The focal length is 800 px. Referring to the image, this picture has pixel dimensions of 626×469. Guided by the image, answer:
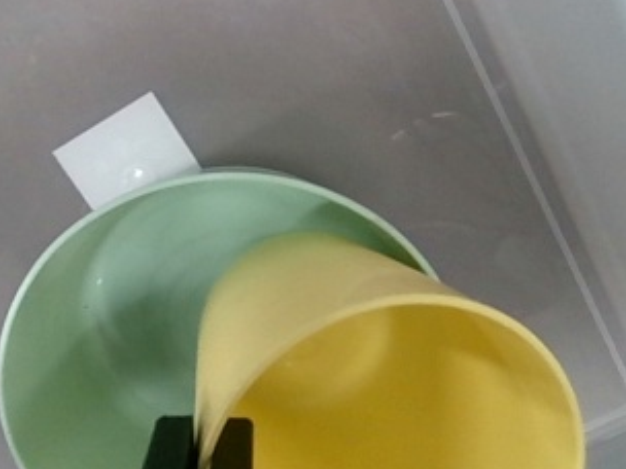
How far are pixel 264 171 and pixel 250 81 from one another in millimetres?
26

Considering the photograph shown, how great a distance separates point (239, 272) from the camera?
0.721 feet

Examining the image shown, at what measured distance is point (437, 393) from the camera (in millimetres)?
217

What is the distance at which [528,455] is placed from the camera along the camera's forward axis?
0.187 m

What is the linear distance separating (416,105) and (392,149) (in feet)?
0.047

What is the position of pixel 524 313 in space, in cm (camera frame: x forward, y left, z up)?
(25.7, -6.5, -2.4)

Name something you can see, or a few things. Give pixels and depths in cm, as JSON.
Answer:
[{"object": "bowl", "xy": [103, 340], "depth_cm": 24.3}, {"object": "cup", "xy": [414, 424], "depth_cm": 21.9}]

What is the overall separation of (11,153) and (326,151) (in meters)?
0.092

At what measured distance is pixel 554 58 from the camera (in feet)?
0.742

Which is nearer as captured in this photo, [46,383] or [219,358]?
[219,358]

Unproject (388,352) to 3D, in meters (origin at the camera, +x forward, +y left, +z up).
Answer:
(0.235, -0.021, -0.033)

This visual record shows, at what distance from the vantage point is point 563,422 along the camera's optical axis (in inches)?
6.91

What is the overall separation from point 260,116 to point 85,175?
0.178ft

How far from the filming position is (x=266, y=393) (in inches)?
9.48

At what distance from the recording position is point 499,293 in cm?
25.3

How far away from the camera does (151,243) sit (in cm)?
23.5

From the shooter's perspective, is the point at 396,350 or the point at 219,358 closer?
the point at 219,358

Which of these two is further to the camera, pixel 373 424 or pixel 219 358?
pixel 373 424
